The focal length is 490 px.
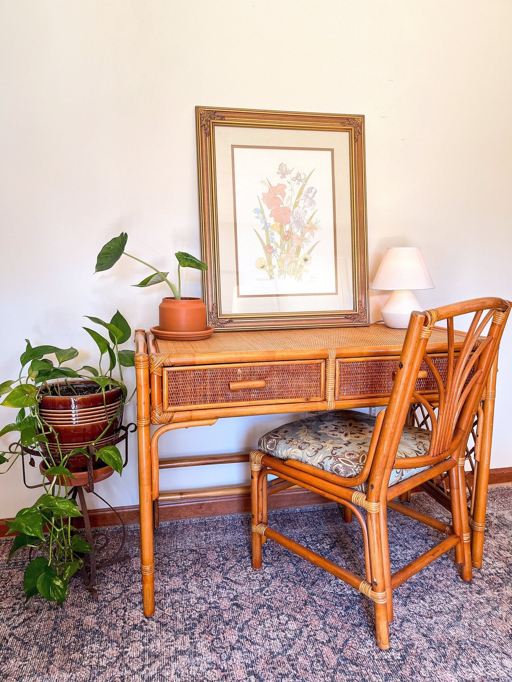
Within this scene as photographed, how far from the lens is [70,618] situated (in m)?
1.50

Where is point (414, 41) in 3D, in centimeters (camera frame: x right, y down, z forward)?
(66, -125, 204)

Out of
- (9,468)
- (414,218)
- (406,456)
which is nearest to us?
(406,456)

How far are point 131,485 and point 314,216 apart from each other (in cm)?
135

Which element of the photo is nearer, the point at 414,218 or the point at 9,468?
the point at 9,468

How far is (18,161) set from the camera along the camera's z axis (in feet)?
5.85

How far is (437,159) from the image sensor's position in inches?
83.7

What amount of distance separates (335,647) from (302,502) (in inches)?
31.9

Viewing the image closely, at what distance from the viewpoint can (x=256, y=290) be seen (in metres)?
1.95

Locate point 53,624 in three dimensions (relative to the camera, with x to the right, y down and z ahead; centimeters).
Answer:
(-61, 86, 147)

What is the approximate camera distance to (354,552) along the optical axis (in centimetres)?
182

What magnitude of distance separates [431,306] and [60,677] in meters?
1.91

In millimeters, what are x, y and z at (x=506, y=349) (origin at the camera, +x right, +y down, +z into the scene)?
(1184, 38, 2299)

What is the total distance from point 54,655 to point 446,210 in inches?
85.7

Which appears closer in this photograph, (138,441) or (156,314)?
(138,441)

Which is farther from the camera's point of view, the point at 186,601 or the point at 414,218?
the point at 414,218

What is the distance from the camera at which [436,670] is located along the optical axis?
130 centimetres

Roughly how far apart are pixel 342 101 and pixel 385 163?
313 millimetres

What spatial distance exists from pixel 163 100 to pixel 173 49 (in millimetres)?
190

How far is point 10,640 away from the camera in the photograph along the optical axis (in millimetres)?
1414

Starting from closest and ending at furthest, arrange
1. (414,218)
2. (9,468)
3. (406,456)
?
1. (406,456)
2. (9,468)
3. (414,218)

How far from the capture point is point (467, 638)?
141 centimetres

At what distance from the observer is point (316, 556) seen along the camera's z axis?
1.50 metres
